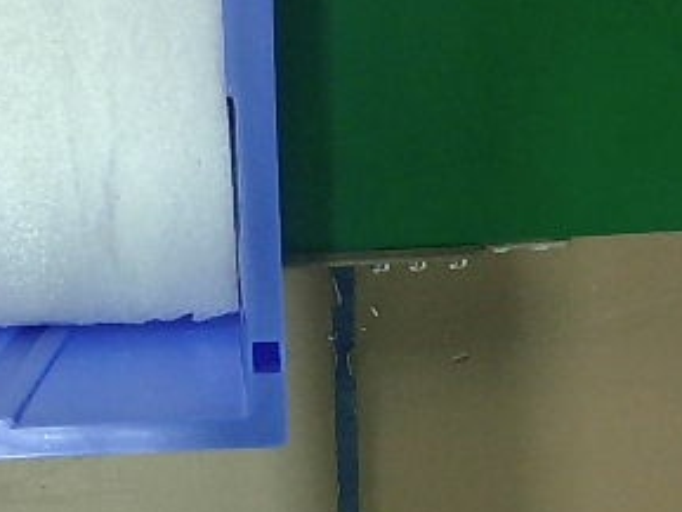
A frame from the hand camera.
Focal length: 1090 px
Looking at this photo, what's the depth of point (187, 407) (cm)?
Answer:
35.1 centimetres
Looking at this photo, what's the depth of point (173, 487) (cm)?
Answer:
48.1 centimetres
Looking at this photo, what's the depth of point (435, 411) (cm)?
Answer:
48.8 centimetres
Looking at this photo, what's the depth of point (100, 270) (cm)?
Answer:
43.1 centimetres
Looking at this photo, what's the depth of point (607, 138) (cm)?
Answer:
40.6 centimetres
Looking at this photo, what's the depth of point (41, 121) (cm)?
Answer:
41.9 centimetres
